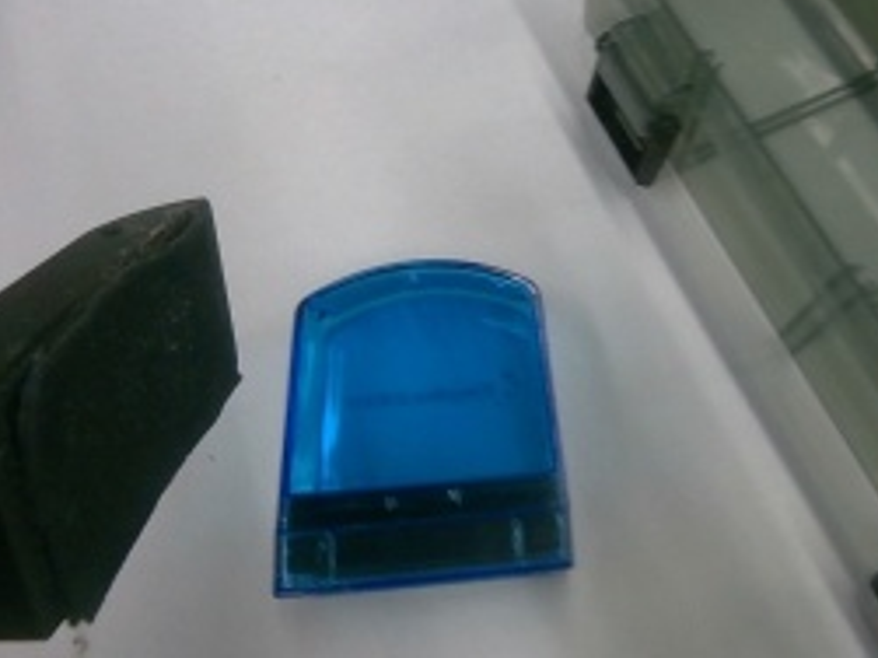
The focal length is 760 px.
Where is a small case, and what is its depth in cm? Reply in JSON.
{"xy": [425, 432], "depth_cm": 13.5}
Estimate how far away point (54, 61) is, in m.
0.189
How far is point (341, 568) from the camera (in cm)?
12.6
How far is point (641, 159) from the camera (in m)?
0.165
